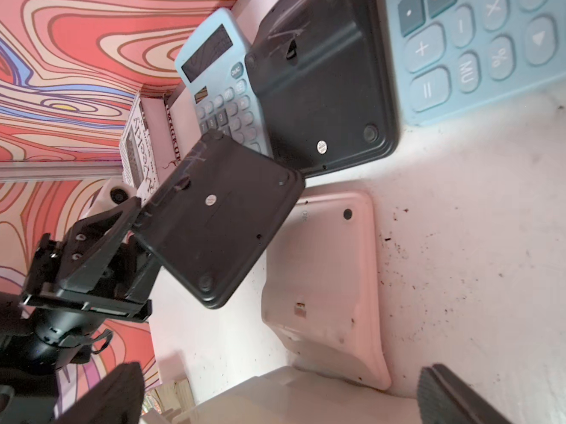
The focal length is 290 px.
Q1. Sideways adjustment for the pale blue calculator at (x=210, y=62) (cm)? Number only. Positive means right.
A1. -8.3

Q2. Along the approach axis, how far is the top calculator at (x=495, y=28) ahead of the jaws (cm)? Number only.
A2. 9.9

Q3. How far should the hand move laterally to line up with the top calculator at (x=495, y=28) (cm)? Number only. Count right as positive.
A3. +9.9

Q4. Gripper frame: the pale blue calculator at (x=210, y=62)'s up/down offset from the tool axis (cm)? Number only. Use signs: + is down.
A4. -8.9

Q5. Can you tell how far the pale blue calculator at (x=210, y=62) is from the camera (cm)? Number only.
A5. 30.6

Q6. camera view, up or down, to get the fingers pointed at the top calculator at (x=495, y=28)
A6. up

